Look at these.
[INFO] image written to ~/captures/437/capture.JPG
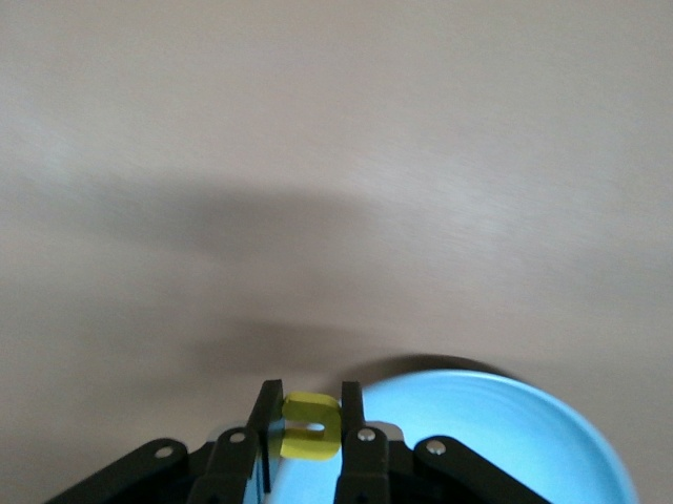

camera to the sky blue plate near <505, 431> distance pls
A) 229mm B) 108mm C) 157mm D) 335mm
A
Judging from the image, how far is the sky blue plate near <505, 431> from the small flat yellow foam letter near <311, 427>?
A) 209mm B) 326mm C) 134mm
C
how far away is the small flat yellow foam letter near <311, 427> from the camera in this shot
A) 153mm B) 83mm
A
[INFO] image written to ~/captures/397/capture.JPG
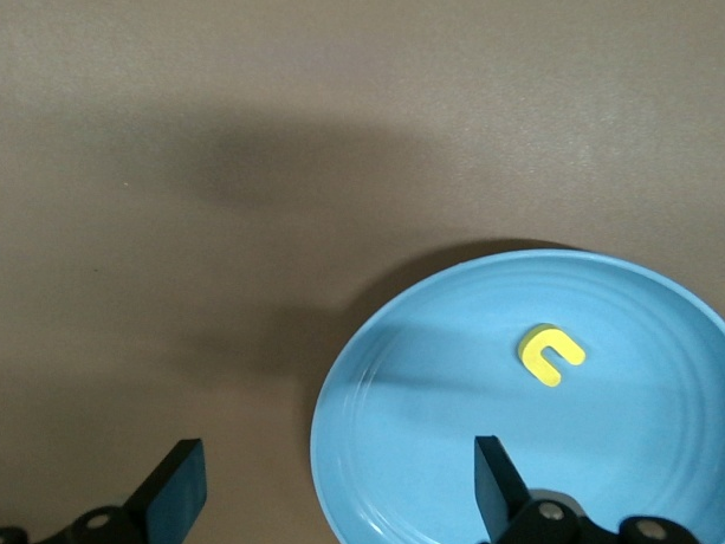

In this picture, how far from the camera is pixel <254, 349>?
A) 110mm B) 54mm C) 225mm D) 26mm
C
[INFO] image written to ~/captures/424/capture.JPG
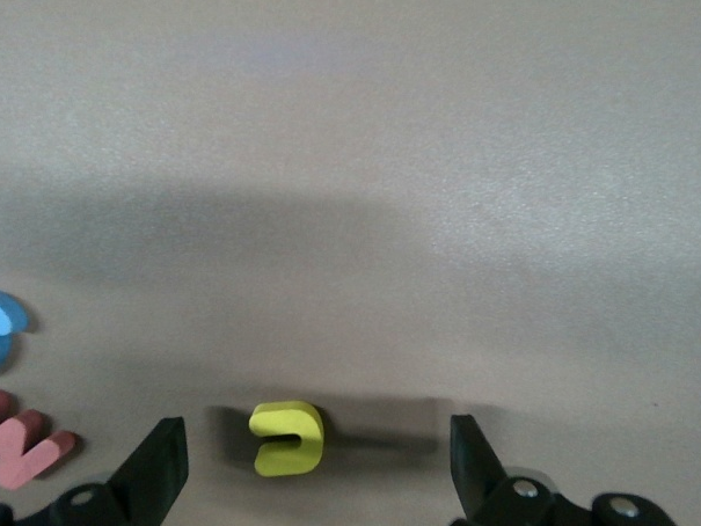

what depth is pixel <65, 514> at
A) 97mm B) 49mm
A
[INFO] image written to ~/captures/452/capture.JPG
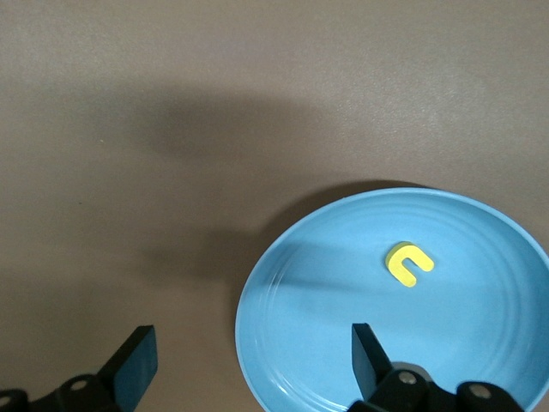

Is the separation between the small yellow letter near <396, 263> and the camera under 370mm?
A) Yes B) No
A
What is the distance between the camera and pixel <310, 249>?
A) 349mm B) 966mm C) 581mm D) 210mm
D
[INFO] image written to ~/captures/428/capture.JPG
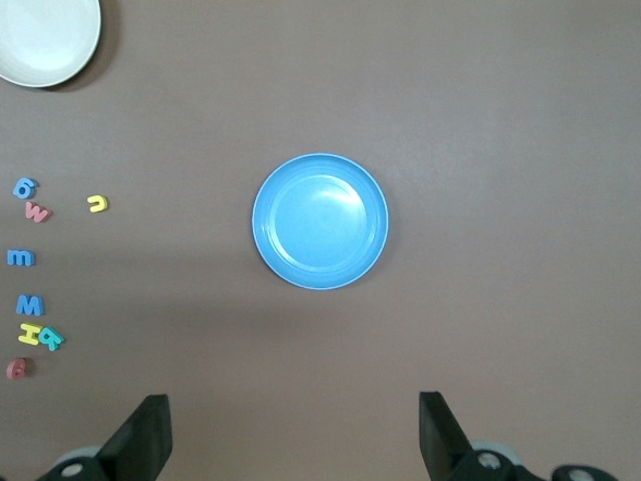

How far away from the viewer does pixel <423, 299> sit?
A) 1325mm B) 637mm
B
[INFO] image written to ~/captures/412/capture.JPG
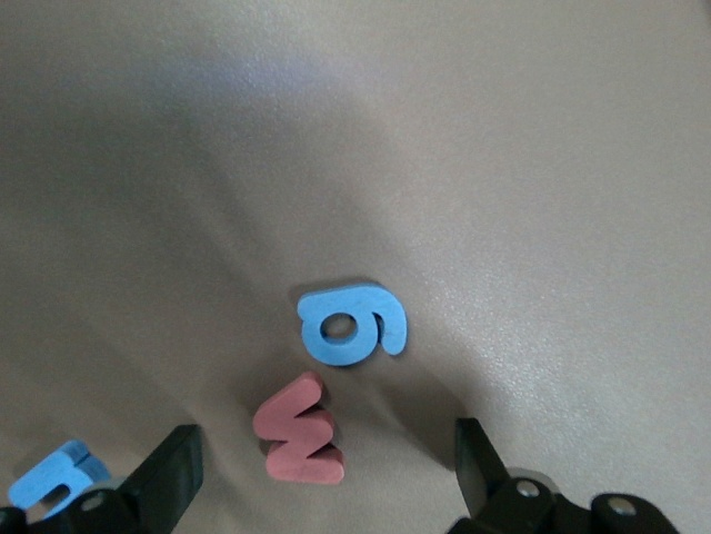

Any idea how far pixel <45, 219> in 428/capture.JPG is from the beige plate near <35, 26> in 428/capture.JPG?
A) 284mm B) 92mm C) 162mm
A
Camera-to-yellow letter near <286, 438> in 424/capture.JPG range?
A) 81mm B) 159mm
B
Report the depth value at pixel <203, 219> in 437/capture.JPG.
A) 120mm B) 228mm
B
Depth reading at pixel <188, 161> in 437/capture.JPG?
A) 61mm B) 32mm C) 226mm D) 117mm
C
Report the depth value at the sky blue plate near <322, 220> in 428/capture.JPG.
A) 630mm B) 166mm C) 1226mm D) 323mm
A
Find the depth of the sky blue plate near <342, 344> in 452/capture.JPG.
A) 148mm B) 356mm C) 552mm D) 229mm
D
